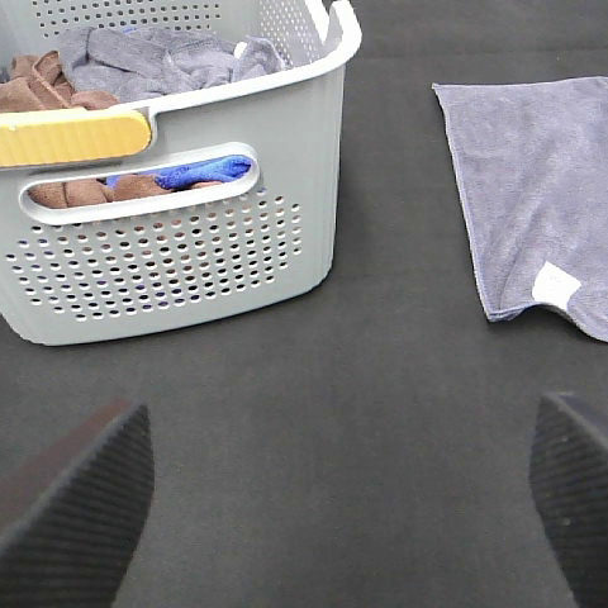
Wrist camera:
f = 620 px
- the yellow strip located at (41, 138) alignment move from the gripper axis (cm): left by 13.3, up by 2.9
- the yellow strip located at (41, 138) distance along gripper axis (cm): 19.0
